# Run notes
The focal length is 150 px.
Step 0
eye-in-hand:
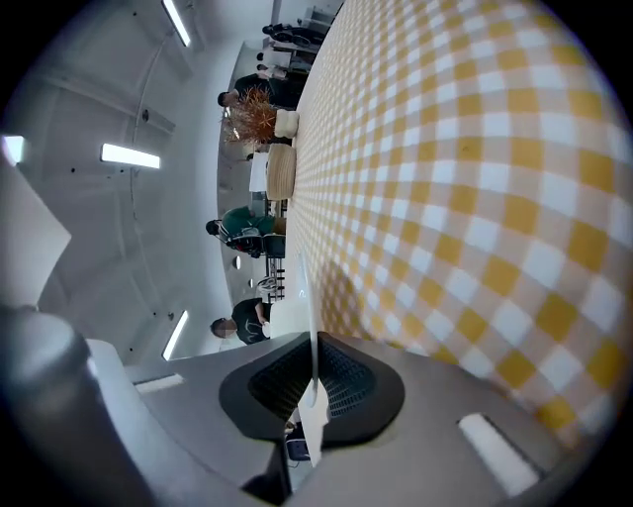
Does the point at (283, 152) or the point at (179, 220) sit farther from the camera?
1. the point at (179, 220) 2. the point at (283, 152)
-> 1.
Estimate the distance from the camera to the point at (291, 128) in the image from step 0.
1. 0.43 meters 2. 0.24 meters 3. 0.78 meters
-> 1.
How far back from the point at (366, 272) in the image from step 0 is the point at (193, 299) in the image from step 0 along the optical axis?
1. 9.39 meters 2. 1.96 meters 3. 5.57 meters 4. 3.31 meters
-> 4.
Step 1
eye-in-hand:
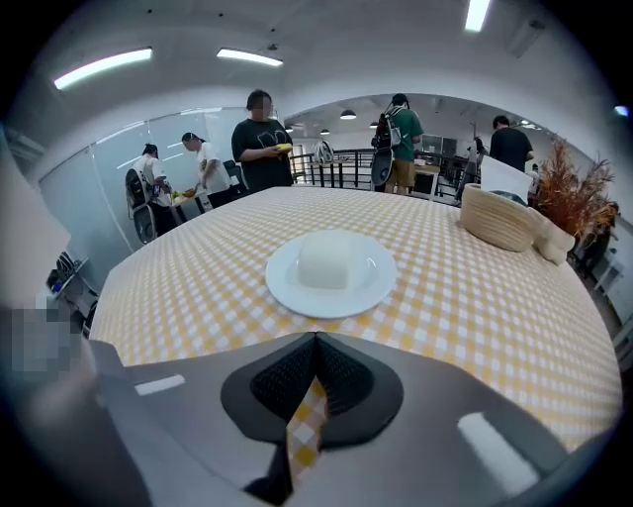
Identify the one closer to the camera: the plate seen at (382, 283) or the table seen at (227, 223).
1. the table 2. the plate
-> 2.
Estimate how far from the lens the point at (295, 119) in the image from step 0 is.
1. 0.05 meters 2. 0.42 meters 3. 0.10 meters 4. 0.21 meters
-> 2.
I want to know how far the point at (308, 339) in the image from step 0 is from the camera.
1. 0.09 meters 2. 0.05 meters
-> 1.
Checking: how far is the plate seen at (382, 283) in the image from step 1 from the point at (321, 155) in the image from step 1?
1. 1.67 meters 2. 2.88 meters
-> 2.
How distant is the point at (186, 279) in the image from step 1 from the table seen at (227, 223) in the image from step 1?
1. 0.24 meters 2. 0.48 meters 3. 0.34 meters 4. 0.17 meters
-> 1.
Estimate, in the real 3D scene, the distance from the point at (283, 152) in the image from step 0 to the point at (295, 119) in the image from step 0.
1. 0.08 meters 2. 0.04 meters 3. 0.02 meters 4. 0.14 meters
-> 4.
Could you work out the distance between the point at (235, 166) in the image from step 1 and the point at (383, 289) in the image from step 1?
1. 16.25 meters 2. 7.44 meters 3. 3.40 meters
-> 3.
